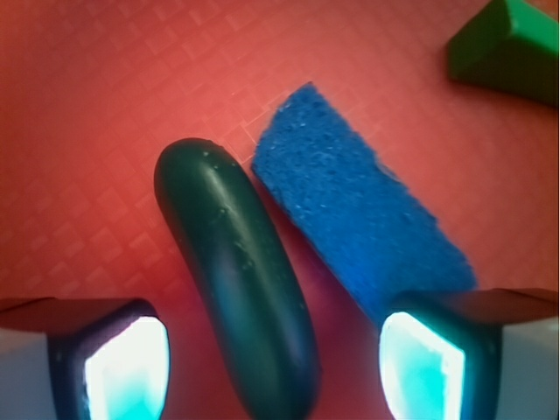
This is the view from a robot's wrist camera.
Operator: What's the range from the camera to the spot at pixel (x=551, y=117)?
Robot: Maybe 0.096 meters.
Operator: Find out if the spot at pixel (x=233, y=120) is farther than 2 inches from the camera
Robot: yep
